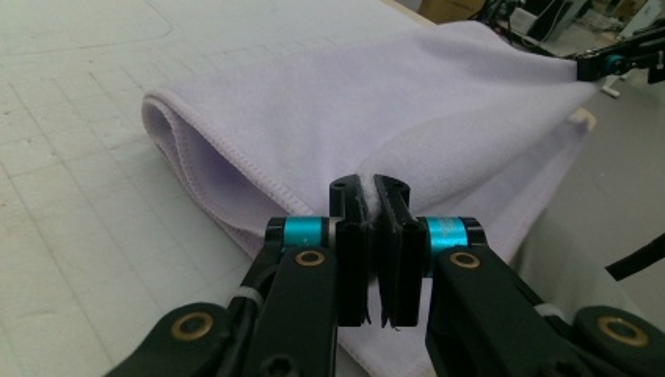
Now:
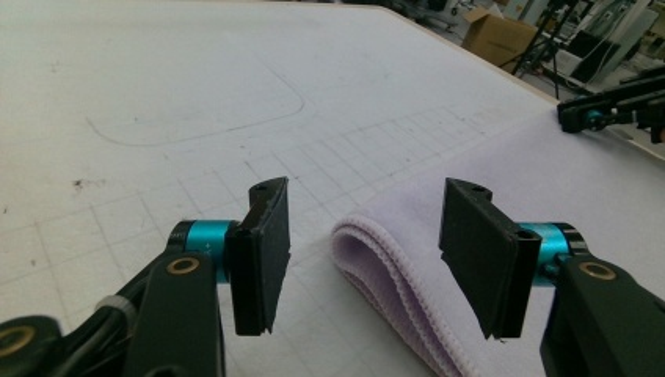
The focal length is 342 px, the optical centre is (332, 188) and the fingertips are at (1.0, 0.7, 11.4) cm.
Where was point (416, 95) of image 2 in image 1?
[300, 27]
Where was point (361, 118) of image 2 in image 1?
[230, 43]
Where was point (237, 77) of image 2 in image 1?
[104, 5]
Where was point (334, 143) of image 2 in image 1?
[192, 62]
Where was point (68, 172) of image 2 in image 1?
out of view
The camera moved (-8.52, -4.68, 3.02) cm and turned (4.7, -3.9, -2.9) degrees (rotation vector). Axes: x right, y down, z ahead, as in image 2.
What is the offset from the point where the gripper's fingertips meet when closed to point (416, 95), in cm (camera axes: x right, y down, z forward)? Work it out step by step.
Match in image 1: (300, 27)
Lens distortion: small
Without the rotation = (300, 27) rotated by (-4.7, 3.9, 2.9) degrees = (331, 60)
Disparity in x = 331 - 416 = -85 px
Pixels from centre = 331 - 332 = -1 px
Depth = (focal length * move right - pixels from centre * move ahead) / disparity = (342 * (-8.52) - (-1) * 3.02) / (-85) = (-2913.84 - (-3.02)) / (-85) = -2910.82 / (-85) = 34.2 cm
Right of the camera = (x - centre x) * depth / focal length = (416 - 332) * 34.2 / 342 = 8.4 cm
Down from the camera = (y - centre y) * depth / focal length = (95 - 188) * 34.2 / 342 = -9.3 cm
Offset = (right, down, depth) - fingertips = (8.4, -9.3, 34.2) - (1.0, 0.7, 11.4) = (7.4, -10.0, 22.8) cm
Is that point where the fingertips would close? no
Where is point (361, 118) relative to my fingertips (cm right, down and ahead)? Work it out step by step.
Match in image 1: (230, 43)
Lens distortion: small
Without the rotation = (230, 43) rotated by (-4.7, 3.9, 2.9) degrees = (264, 73)
Disparity in x = 264 - 361 = -97 px
Pixels from centre = 264 - 332 = -68 px
Depth = (focal length * move right - pixels from centre * move ahead) / disparity = (342 * (-8.52) - (-68) * 3.02) / (-97) = (-2913.84 - (-205.36)) / (-97) = -2708.48 / (-97) = 27.9 cm
Right of the camera = (x - centre x) * depth / focal length = (361 - 332) * 27.9 / 342 = 2.4 cm
Down from the camera = (y - centre y) * depth / focal length = (118 - 188) * 27.9 / 342 = -5.7 cm
Offset = (right, down, depth) - fingertips = (2.4, -5.7, 27.9) - (1.0, 0.7, 11.4) = (1.4, -6.4, 16.5) cm
Is that point where the fingertips would close? no
